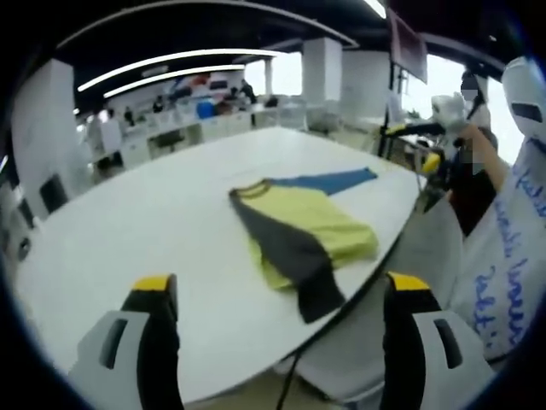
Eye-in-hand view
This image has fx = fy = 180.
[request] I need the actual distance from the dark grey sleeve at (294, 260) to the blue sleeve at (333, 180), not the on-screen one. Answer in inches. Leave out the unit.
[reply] 16
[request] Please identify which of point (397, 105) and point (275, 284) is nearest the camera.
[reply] point (275, 284)
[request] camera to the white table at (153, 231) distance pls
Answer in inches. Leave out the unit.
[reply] 17
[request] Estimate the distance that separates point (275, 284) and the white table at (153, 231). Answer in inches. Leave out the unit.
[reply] 15
